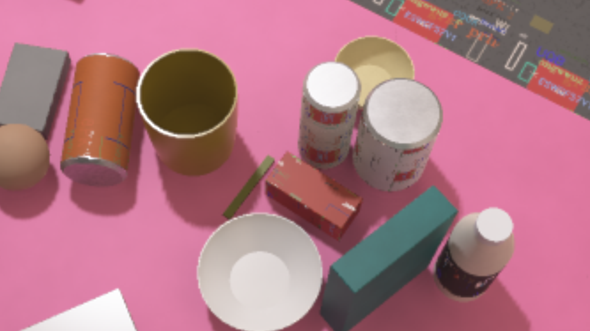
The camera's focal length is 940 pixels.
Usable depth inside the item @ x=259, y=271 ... 0.029 m
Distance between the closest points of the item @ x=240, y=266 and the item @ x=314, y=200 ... 0.020 m
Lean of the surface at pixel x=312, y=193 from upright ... 90 degrees
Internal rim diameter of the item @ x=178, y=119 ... 0.091 m
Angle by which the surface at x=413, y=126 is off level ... 0 degrees
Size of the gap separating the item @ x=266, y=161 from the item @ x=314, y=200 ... 0.013 m
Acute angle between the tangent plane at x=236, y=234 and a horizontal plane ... 46 degrees
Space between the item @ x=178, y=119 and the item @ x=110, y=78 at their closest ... 0.015 m
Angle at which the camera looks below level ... 66 degrees
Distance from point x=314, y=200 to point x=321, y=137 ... 0.064 m
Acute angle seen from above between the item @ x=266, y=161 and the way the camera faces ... 30 degrees
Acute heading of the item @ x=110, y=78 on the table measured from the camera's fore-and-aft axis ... 1 degree
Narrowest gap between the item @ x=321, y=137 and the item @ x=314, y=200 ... 0.013 m
